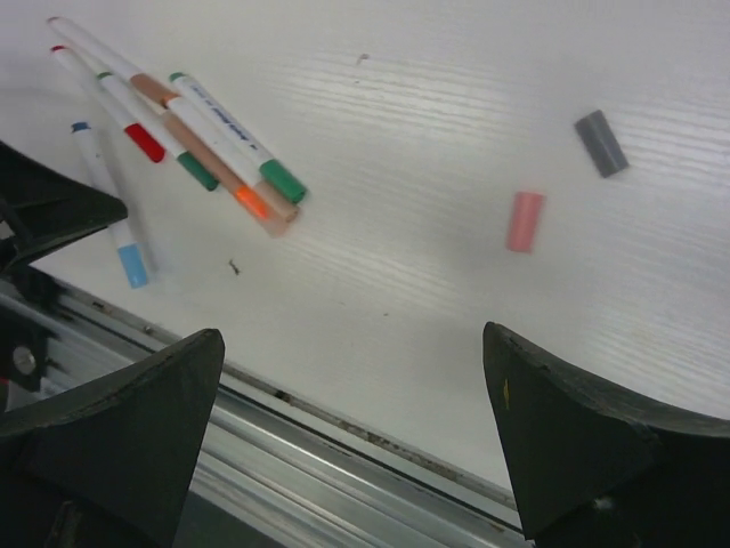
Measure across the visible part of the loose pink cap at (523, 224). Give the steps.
Physical size ≈ 3.1 cm
Edges: (517, 251), (531, 192)
Size in pixels = √((531 − 517)² + (251 − 192)²) = 61 px
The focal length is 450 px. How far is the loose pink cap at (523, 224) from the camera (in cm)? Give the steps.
Depth = focal length × physical size / size in pixels = 450 × 3.1 / 61 = 22.9 cm
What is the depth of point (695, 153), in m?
0.20
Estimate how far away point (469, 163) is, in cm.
23.9
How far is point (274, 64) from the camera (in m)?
0.27
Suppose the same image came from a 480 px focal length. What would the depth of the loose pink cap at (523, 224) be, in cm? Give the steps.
Depth = focal length × physical size / size in pixels = 480 × 3.1 / 61 = 24.4 cm
